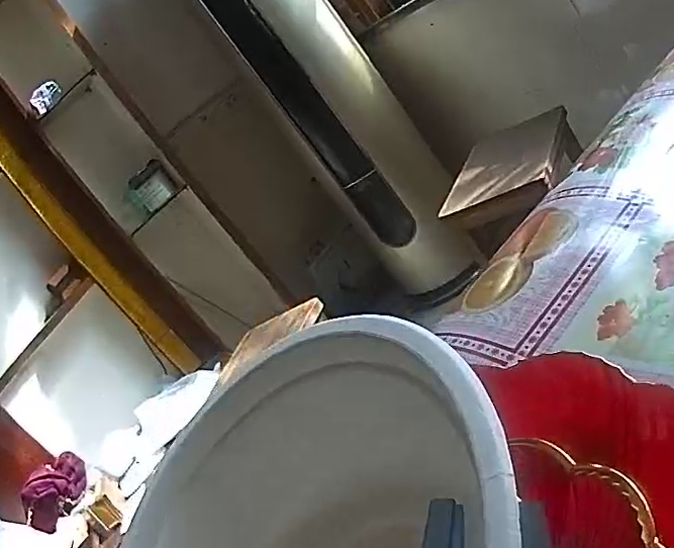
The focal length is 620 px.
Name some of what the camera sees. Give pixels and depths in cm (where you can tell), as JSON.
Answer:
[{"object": "bench", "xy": [506, 162], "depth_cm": 130.5}, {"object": "red plate", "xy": [621, 470]}]

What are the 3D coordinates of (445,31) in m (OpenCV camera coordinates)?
(0.289, -0.726, 1.740)

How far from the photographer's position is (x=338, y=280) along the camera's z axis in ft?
7.33

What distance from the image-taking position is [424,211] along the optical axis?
192.6 cm

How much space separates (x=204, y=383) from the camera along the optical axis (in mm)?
1695

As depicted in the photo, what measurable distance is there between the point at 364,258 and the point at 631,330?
6.692 feet

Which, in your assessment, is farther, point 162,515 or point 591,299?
point 591,299

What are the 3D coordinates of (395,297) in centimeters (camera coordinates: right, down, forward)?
(20.8, 8.4, 220.2)

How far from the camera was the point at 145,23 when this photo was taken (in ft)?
6.23

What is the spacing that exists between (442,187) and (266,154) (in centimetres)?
62.4

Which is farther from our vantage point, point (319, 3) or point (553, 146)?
point (319, 3)

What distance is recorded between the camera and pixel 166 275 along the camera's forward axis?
6.279ft

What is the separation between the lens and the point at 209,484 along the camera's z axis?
185 mm

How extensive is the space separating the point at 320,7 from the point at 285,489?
1784mm

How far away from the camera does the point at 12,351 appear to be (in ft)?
5.81

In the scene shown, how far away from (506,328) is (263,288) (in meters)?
1.75

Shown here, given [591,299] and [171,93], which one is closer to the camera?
[591,299]

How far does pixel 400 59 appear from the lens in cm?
194.2
